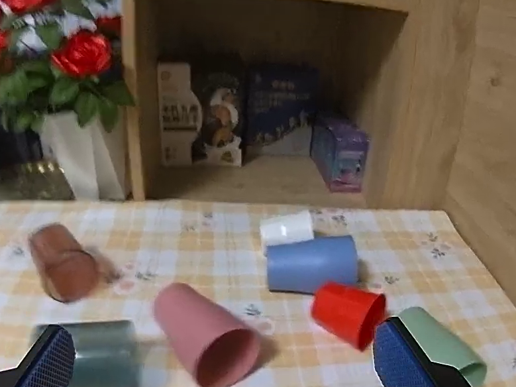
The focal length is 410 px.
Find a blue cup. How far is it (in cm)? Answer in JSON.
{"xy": [299, 267], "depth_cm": 46.4}
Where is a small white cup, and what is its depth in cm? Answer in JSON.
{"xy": [287, 228], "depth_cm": 53.0}
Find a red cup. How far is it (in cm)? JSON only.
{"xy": [350, 312], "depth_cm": 39.5}
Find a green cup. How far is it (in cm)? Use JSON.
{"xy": [446, 348], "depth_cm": 32.3}
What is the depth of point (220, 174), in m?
0.84
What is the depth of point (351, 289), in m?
0.42
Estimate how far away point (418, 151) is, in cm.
63.1
